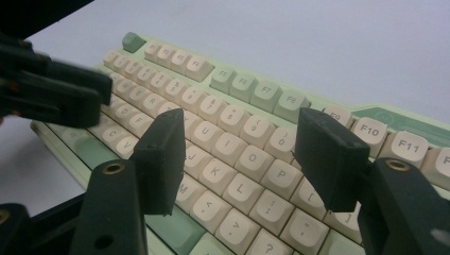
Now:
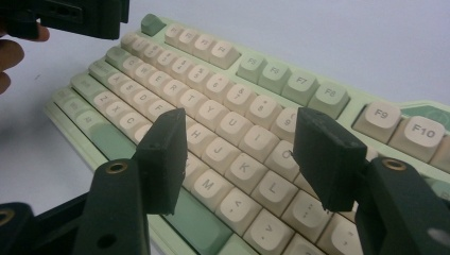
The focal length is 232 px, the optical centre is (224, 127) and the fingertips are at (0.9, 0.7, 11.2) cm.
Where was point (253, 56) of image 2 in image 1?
[223, 69]
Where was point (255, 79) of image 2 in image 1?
[226, 89]
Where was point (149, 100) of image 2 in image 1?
[130, 113]
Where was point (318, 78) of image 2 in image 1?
[281, 86]
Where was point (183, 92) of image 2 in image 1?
[161, 105]
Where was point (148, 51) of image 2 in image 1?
[128, 68]
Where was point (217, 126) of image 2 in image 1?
[191, 135]
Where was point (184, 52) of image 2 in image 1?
[162, 67]
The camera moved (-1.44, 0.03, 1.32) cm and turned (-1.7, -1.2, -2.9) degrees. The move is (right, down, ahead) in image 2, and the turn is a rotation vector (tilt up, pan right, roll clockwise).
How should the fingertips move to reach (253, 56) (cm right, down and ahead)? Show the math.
Match in image 1: (223, 69)
Lens distortion: small
Corrected for the turn = (223, 69) rotated by (1.7, 1.2, 2.9) degrees = (231, 62)
Parallax in x = 231 − 253 = -22 px
Pixels from centre = 231 − 224 = 7 px
Depth = (focal length × move right − pixels from centre × move ahead) / parallax = (232 × (-1.44) − 7 × 1.32) / (-22) = (-334.08 − 9.24) / (-22) = -343.32 / (-22) = 15.6 cm
Right of the camera = (x − centre x) × depth / focal length = (253 − 224) × 15.6 / 232 = 1.9 cm
Down from the camera = (y − centre y) × depth / focal length = (56 − 127) × 15.6 / 232 = -4.8 cm
From the fingertips = (right, down, depth) − fingertips = (1.9, -4.8, 15.6) − (0.9, 0.7, 11.2) = (1.0, -5.5, 4.4) cm
Between the fingers? no
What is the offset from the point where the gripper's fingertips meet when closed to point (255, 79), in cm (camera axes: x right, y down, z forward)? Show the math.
Match in image 1: (226, 89)
Lens distortion: small
Corrected for the turn = (226, 89) rotated by (1.7, 1.2, 2.9) degrees = (233, 82)
Parallax in x = 233 − 255 = -22 px
Pixels from centre = 233 − 224 = 9 px
Depth = (focal length × move right − pixels from centre × move ahead) / parallax = (232 × (-1.44) − 9 × 1.32) / (-22) = (-334.08 − 11.88) / (-22) = -345.96 / (-22) = 15.7 cm
Right of the camera = (x − centre x) × depth / focal length = (255 − 224) × 15.7 / 232 = 2.1 cm
Down from the camera = (y − centre y) × depth / focal length = (79 − 127) × 15.7 / 232 = -3.2 cm
From the fingertips = (right, down, depth) − fingertips = (2.1, -3.2, 15.7) − (0.9, 0.7, 11.2) = (1.2, -3.9, 4.5) cm
Between the fingers? no
